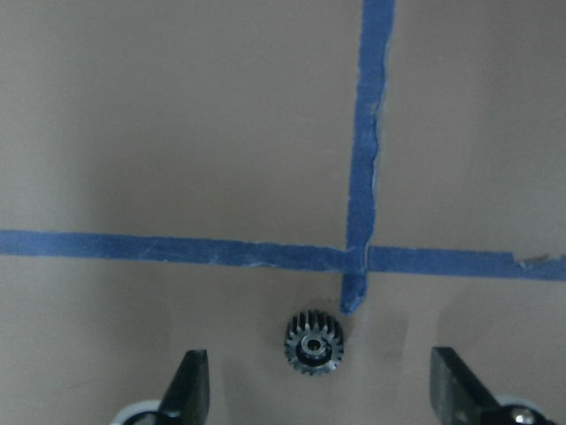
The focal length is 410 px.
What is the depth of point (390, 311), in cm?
15.5
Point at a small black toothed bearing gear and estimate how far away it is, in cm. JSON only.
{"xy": [313, 336], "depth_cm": 15.1}
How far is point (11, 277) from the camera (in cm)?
16.1
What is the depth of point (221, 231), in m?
0.151
